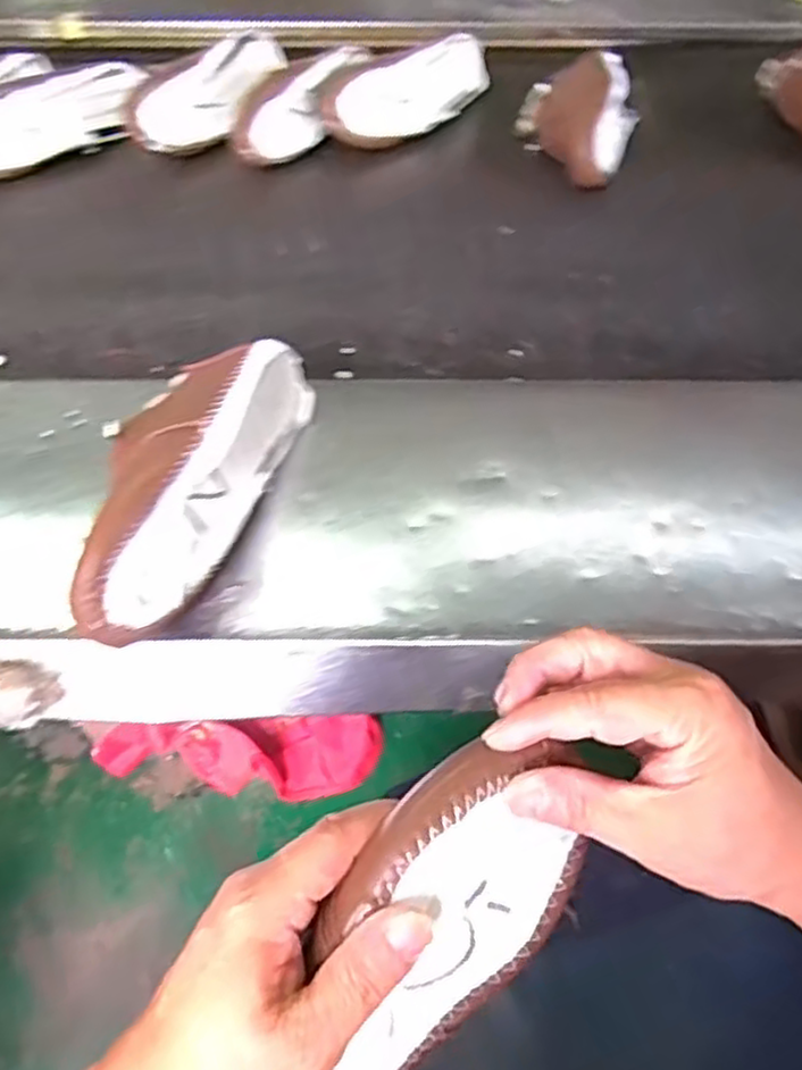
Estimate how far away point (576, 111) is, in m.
0.800
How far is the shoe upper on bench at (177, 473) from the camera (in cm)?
46.9
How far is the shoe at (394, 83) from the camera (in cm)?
86.8
